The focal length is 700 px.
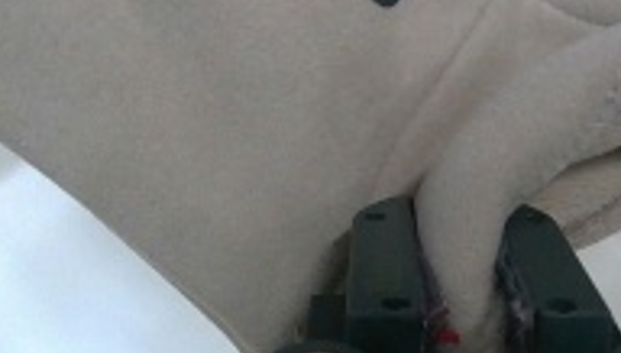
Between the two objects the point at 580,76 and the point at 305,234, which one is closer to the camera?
the point at 580,76

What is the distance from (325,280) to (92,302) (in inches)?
5.10

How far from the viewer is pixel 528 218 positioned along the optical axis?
0.323 feet

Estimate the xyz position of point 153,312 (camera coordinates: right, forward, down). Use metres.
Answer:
(-0.049, 0.223, 0.043)

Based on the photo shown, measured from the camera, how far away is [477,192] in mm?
98

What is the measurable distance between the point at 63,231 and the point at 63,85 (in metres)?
0.149

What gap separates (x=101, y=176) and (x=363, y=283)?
48mm

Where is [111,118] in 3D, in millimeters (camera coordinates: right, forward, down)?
(-30, 111, -9)

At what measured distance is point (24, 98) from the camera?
0.106m

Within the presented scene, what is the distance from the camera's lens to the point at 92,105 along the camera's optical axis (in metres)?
0.109

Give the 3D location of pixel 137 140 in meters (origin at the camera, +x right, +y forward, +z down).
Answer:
(-0.026, 0.113, -0.005)

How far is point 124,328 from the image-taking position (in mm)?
222

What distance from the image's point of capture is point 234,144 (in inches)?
4.84

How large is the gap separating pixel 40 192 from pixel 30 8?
0.161 metres

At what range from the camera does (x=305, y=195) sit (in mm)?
128

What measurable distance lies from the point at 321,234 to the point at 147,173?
0.107 ft

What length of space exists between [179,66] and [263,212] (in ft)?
0.091

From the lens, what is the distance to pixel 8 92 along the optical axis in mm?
105

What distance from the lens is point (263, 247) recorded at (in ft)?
0.401
